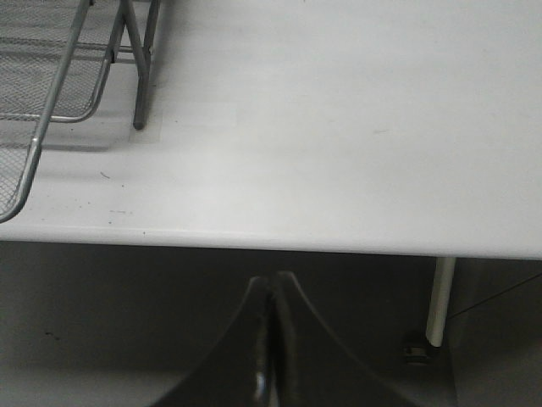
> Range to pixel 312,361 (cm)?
7.2cm
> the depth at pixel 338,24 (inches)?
19.6in
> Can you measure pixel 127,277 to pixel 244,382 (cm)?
101.7cm
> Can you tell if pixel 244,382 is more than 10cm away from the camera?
no
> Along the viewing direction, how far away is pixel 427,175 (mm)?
407mm
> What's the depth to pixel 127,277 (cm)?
101.1cm
